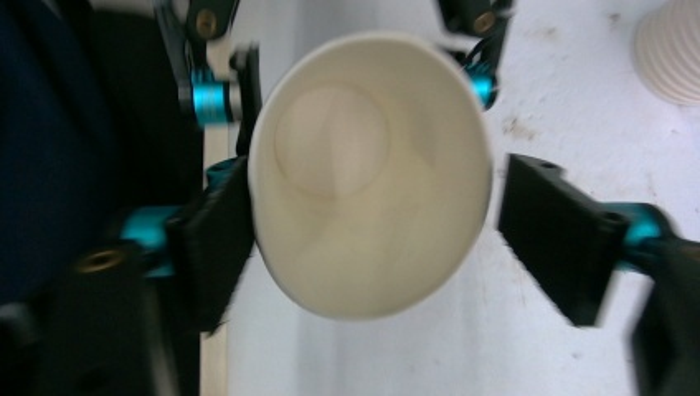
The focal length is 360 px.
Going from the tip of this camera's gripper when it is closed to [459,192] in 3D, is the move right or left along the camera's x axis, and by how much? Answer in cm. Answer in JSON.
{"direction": "right", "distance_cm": 2.2}

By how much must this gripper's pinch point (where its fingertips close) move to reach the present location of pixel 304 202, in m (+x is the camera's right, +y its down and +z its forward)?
(-0.023, -0.005, 0.004)

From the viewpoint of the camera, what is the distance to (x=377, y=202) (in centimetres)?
11.8

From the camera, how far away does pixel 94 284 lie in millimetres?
60

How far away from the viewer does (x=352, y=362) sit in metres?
0.189

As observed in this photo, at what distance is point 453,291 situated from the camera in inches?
7.91

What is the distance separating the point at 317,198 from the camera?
0.393ft

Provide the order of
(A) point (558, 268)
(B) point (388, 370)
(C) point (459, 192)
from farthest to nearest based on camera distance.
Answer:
(B) point (388, 370) > (C) point (459, 192) > (A) point (558, 268)

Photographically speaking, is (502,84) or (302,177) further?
(502,84)

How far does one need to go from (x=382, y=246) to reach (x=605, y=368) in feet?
0.601

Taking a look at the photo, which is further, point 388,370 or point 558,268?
point 388,370

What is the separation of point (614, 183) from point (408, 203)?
18.4 cm

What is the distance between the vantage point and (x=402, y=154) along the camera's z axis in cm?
11.8

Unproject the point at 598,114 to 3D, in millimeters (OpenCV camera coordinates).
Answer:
(162, -54, 231)

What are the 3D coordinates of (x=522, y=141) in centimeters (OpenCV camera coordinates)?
(10.8, -3.5, 22.2)

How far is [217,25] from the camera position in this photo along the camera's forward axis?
9.5 centimetres

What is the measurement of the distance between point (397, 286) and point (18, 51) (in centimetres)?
28.6

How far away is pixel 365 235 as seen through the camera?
110 millimetres

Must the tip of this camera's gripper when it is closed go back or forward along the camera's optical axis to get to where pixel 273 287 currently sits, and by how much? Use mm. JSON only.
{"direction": "forward", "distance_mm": 80}

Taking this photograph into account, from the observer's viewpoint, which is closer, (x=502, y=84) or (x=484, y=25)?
(x=484, y=25)

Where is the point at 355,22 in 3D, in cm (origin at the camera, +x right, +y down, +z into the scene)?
(0.4, -11.2, 22.8)

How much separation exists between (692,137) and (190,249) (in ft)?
1.013

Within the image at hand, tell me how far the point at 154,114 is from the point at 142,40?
72mm

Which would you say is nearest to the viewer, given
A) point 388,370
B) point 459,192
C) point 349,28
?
point 459,192

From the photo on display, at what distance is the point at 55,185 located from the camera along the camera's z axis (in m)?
0.231

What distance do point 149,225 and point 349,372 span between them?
14.8cm

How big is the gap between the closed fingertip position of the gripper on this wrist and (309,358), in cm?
11.3
